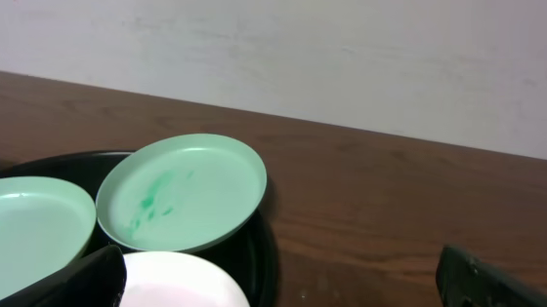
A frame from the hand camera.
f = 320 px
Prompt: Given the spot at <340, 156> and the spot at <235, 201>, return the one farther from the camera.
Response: The farther one is the spot at <340, 156>.

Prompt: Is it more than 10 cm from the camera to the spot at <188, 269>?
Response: yes

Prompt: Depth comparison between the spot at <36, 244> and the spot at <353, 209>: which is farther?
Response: The spot at <353, 209> is the more distant one.

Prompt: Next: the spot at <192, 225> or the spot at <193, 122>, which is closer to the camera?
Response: The spot at <192, 225> is closer to the camera.

